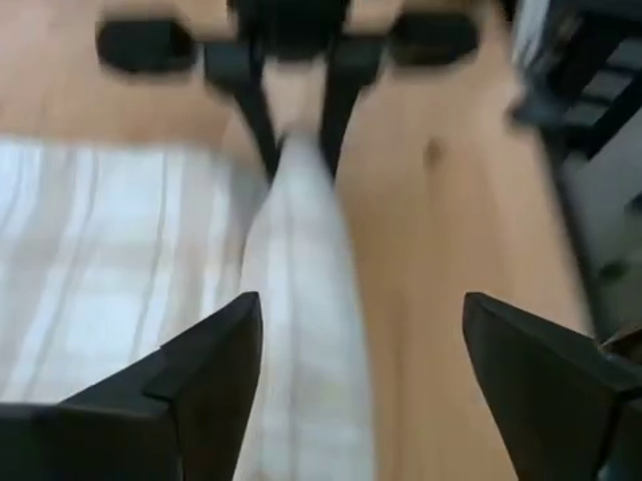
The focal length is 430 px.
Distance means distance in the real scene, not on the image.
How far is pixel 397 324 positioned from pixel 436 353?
0.081 ft

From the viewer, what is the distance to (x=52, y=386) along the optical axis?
18.8cm

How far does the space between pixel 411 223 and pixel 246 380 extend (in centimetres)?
20.0

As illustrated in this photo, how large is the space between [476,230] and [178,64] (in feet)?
0.659

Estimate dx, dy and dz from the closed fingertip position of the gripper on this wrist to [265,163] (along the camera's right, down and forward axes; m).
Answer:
(-0.042, -0.063, 0.132)

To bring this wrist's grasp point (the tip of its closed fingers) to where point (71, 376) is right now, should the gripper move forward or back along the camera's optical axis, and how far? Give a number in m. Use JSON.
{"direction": "forward", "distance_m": 0.082}

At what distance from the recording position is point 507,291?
25.3cm

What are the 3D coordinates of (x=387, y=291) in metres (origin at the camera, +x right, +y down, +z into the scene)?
(0.037, 0.029, 0.241)

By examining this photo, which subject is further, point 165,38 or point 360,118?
point 360,118

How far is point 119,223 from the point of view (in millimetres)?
240

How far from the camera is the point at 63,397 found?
7.33 inches

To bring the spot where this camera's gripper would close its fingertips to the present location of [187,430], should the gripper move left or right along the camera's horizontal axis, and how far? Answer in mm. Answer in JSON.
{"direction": "left", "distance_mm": 30}

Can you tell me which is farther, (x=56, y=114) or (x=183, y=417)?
(x=56, y=114)

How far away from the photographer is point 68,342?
0.199 meters

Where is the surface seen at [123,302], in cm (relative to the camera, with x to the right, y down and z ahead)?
(-9.8, 3.1, 21.5)

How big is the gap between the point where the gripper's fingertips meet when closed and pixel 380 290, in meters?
0.134

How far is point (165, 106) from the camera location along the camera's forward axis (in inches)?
11.77

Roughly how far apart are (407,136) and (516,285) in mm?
131

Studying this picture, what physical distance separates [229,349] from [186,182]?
0.203m

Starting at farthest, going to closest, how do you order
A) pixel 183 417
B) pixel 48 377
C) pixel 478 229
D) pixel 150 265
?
pixel 478 229
pixel 150 265
pixel 48 377
pixel 183 417

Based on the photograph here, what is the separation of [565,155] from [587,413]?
32.5cm

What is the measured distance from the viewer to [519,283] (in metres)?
0.258

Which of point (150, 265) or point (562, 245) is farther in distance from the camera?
point (562, 245)

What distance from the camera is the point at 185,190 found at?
0.851 feet

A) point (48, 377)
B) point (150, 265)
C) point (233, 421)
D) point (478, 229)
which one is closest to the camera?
point (233, 421)

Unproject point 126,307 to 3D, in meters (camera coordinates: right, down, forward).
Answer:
(-0.096, 0.033, 0.213)

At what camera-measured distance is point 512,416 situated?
0.084 metres
